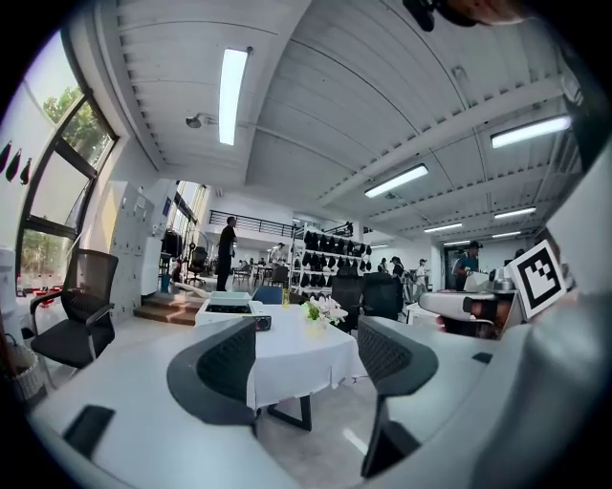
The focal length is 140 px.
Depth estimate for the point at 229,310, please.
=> 0.59 metres from the camera.
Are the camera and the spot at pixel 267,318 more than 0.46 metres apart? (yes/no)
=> yes
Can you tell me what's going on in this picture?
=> It's a wide fisheye view of a bright, busy indoor space with a cloth-covered table, black mesh chairs, a rack full of dark items and several people in the background.
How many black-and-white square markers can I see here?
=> There is one black-and-white square marker.
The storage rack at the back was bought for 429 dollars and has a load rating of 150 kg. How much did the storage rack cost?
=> 429 dollars
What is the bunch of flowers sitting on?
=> The table with the white cloth
